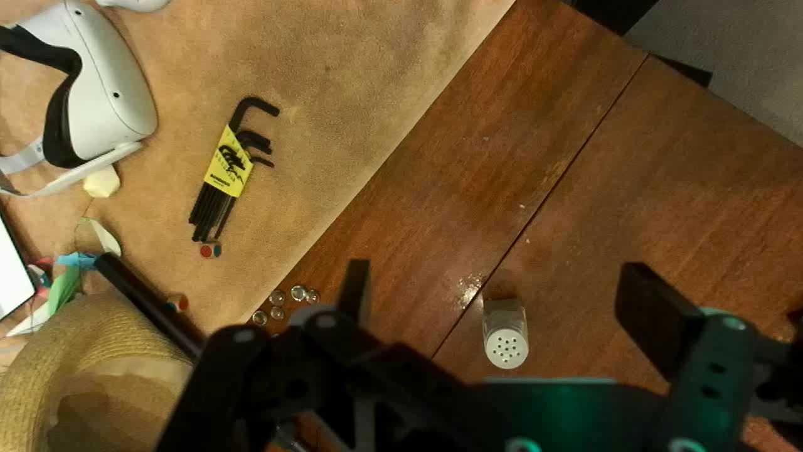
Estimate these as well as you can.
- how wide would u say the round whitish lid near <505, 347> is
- about 4.0 cm
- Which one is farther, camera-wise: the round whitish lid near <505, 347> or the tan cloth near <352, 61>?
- the tan cloth
